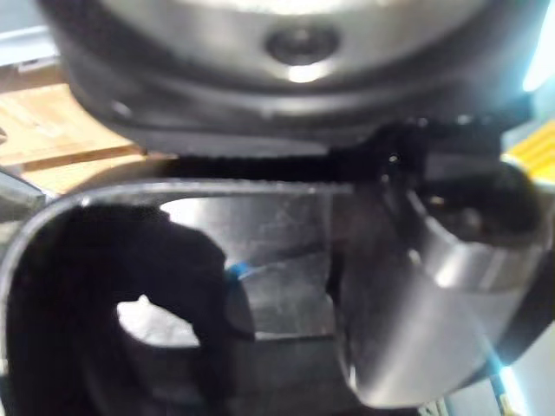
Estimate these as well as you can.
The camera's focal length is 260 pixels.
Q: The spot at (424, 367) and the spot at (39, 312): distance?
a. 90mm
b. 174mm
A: a. 90mm
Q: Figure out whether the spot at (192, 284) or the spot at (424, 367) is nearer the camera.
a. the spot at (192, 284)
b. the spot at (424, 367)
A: b. the spot at (424, 367)
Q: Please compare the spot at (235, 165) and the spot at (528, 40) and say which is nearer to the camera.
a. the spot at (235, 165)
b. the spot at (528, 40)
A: b. the spot at (528, 40)
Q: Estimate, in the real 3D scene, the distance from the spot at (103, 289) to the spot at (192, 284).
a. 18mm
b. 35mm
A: b. 35mm
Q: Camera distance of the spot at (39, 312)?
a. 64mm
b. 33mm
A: a. 64mm
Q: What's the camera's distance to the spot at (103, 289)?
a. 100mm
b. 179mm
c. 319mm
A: a. 100mm
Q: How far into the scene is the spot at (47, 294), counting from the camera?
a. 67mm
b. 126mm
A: a. 67mm
